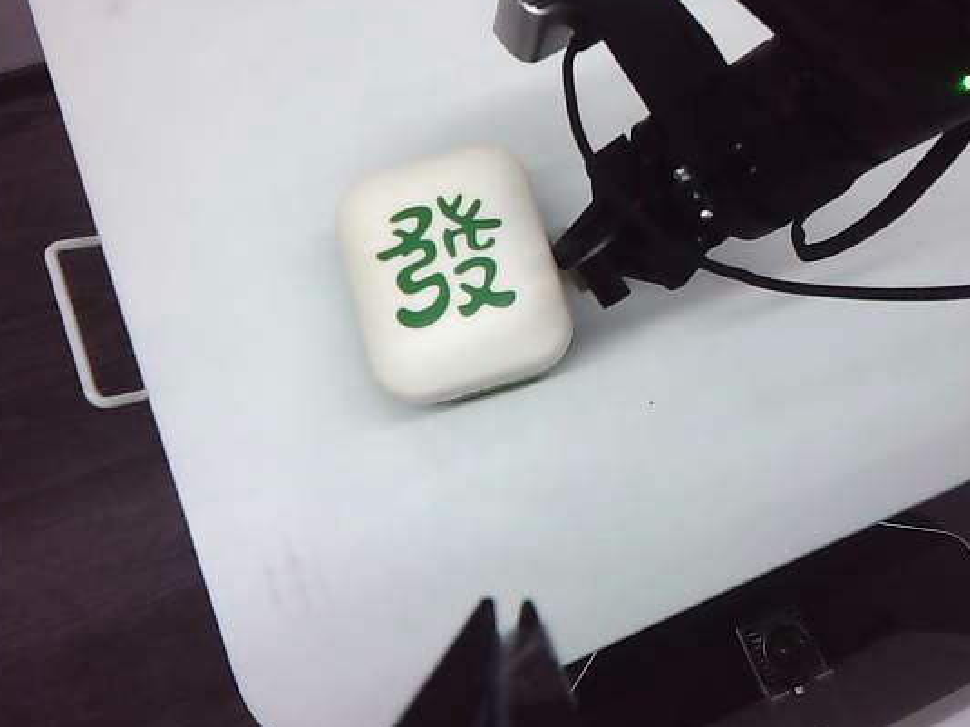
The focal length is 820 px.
Measure the width of the foam mahjong @ (457, 280) from the image. (Unit: inches) Tell me briefly.
3.3 inches or so.

The foam mahjong @ (457, 280) — depth, in inches? Tell me briefly.
It's 13.3 inches away.

what is distance between the table @ (260, 62) and the foam mahjong @ (457, 280)
(Unit: inches) Tell me briefly.
Looks like 7.1 inches.

